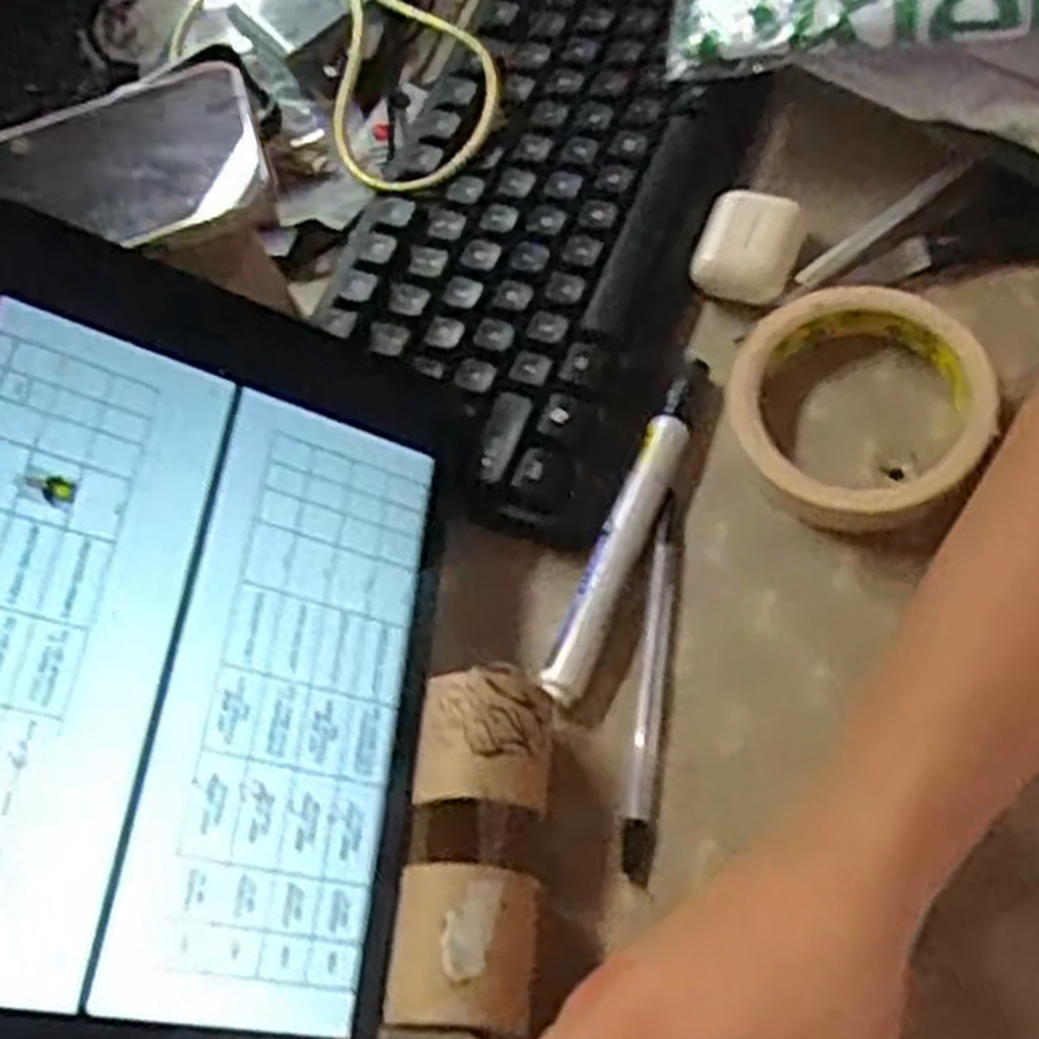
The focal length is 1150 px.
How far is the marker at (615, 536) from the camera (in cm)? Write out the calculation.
Edge pixels: (700, 361), (554, 704)
Physical span across the line of sight ≈ 13.5 cm
Span in pixels = √((700 - 554)² + (704 - 361)²) = 373 px
Depth = focal length × physical span / span in pixels = 1150 × 13.5 / 373 = 41.6 cm
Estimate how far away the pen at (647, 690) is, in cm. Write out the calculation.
Edge pixels: (672, 495), (632, 885)
Physical span across the line of sight ≈ 13.5 cm
Span in pixels = √((672 - 632)² + (885 - 495)²) = 392 px
Depth = focal length × physical span / span in pixels = 1150 × 13.5 / 392 = 39.6 cm
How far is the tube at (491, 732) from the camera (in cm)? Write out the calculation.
Edge pixels: (482, 666), (482, 802)
Physical span across the line of sight ≈ 4.4 cm
Span in pixels = 802 - 666 = 136 px
Depth = focal length × physical span / span in pixels = 1150 × 4.4 / 136 = 37.2 cm
